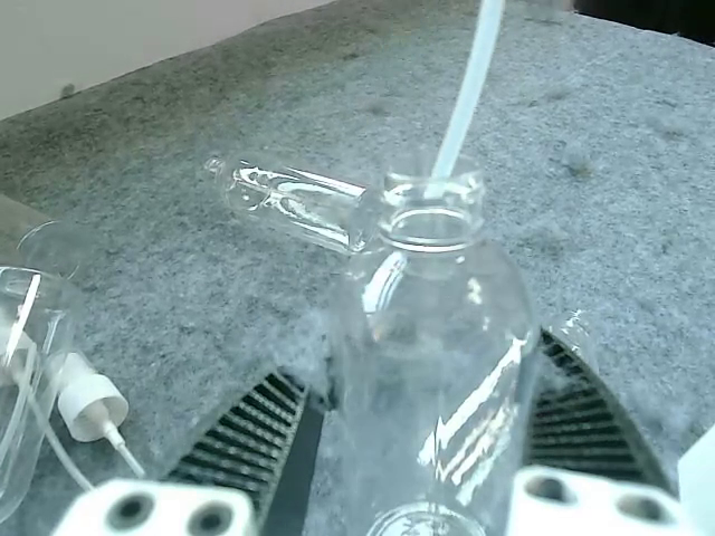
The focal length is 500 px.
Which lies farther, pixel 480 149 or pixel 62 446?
pixel 480 149

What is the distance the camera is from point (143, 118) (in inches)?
15.77

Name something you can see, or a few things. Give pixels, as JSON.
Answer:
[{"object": "clear bottle", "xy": [430, 324]}]

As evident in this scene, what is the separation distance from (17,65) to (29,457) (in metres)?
0.328

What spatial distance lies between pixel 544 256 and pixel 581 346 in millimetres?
62

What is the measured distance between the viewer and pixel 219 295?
0.878ft

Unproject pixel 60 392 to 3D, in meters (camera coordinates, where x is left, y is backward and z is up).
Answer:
(0.124, -0.212, -0.053)

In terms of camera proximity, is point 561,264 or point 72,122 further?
point 72,122

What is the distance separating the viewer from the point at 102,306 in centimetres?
26.3

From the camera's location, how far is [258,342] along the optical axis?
24.5 cm

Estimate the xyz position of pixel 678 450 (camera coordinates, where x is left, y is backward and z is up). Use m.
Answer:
(-0.130, -0.203, -0.074)

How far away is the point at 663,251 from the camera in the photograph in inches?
11.26

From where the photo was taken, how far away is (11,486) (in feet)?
0.647

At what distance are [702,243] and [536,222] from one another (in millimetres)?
91

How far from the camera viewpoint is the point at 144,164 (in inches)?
14.03

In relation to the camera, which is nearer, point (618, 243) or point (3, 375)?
point (3, 375)

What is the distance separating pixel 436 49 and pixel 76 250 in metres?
0.370

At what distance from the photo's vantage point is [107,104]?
0.415m
